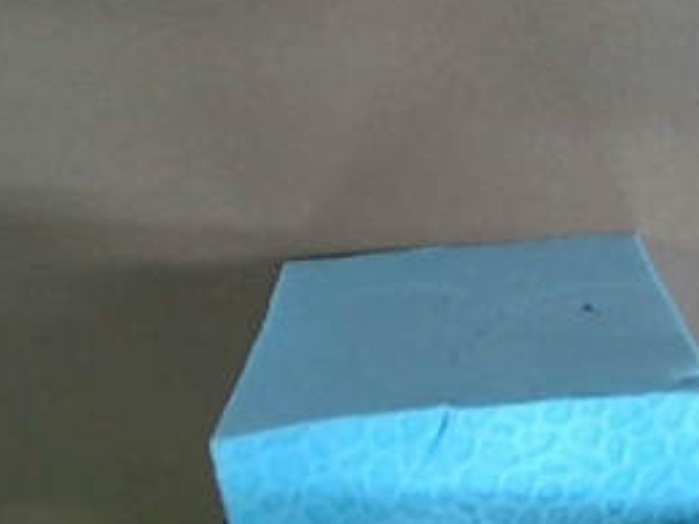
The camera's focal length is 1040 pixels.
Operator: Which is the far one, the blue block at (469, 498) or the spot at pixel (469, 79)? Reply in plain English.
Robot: Of the two, the blue block at (469, 498) and the spot at pixel (469, 79), the farther is the spot at pixel (469, 79).
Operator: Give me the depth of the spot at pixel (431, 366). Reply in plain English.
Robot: The distance from the camera to the spot at pixel (431, 366) is 13.3cm.
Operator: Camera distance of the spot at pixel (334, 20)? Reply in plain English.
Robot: The camera is separated from the spot at pixel (334, 20) by 16.3cm.
